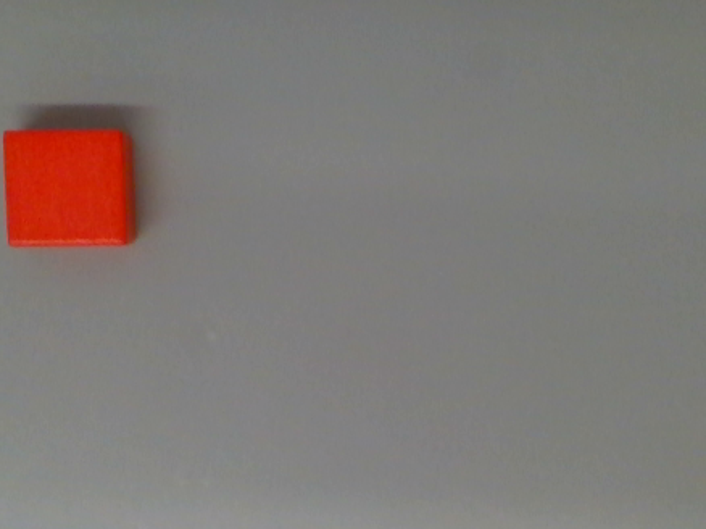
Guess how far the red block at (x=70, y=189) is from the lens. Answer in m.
around 0.376 m

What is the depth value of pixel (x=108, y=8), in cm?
around 39.3 cm

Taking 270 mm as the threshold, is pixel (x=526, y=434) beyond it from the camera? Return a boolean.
true

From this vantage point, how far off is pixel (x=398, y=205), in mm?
around 403 mm

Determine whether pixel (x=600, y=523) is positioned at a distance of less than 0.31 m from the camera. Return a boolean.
false

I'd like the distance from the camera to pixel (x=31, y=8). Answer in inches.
around 15.4 in

